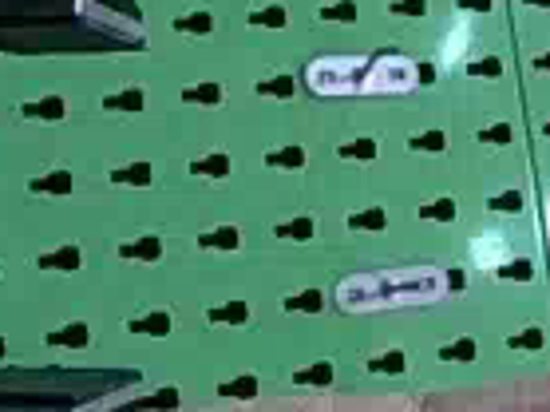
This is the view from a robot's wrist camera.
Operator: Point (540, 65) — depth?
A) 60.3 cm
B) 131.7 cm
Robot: A)
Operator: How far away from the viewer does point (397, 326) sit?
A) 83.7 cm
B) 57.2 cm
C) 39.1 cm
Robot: B)
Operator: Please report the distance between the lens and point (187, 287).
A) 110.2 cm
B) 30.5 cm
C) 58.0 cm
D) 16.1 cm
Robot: C)
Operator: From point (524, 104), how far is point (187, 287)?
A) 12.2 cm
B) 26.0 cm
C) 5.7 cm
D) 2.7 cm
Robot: B)
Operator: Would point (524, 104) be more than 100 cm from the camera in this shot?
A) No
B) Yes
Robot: A)
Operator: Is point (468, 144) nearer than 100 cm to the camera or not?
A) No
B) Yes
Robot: B)
